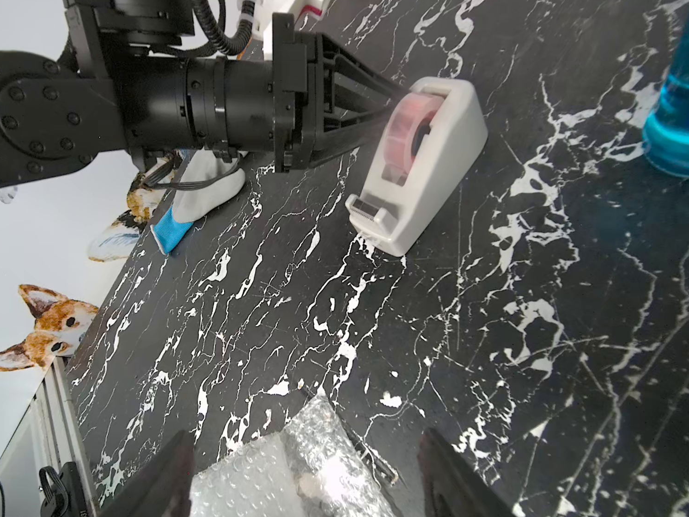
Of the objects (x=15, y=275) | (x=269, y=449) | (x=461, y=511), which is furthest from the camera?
(x=15, y=275)

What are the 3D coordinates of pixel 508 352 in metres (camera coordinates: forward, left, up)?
(0.202, -0.099, -0.054)

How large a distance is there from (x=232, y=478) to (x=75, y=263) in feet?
1.577

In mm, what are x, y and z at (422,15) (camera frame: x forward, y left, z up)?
(344, -79, 237)

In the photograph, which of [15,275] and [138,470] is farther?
[15,275]

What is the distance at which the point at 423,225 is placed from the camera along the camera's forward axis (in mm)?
238

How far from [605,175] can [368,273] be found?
0.162 m

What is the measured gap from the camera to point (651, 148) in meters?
0.198

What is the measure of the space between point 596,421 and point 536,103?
20.1cm

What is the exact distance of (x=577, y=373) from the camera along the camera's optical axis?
0.606 ft

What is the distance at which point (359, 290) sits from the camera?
0.263 metres

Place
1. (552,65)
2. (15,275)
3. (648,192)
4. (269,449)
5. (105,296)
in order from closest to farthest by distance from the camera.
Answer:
(648,192) → (269,449) → (552,65) → (15,275) → (105,296)

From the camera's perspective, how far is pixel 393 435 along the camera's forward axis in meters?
0.213

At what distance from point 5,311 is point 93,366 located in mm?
167

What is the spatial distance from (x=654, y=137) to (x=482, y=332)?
0.437 ft

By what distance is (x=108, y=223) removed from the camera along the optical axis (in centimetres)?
49.3

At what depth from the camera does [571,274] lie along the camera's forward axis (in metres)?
0.203

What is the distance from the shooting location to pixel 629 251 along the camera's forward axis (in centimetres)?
19.6

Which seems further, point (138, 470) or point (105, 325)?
point (105, 325)

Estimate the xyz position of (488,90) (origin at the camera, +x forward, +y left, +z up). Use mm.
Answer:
(276, -116, 128)

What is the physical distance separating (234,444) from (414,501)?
161 mm

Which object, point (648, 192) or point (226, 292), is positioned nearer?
point (648, 192)

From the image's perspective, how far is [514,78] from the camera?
0.882 feet
